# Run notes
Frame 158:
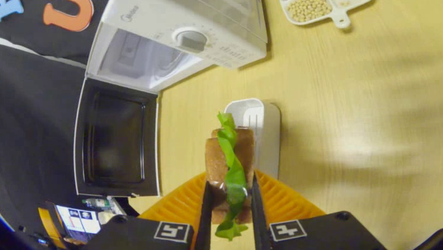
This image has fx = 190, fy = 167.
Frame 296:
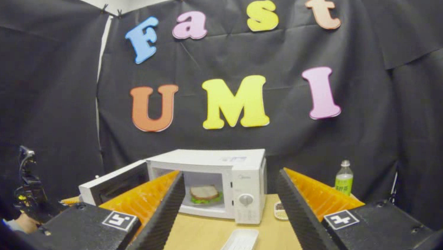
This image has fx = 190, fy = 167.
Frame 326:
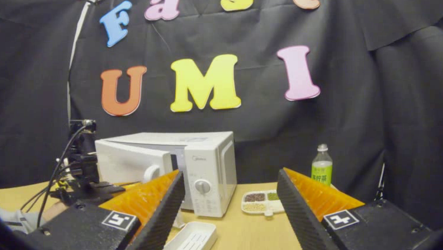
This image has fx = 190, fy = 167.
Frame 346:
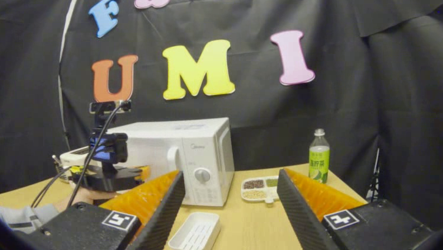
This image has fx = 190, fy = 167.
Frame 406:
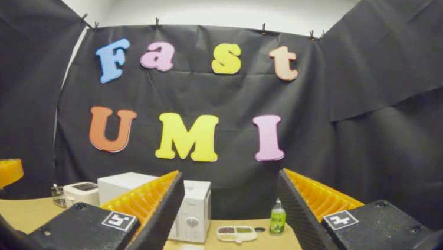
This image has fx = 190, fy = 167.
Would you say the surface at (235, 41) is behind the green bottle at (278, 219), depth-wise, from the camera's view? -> yes
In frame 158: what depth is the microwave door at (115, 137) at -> 0.469 m
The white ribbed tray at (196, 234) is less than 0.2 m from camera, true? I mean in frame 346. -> no
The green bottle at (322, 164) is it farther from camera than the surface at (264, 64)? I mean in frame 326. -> no
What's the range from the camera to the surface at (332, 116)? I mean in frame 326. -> 0.776 m
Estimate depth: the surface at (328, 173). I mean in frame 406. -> 0.977 m
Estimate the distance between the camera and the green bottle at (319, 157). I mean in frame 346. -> 0.485 m
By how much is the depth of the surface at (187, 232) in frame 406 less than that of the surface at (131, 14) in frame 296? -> 0.433 m
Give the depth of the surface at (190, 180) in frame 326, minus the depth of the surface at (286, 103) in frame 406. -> -0.617 m
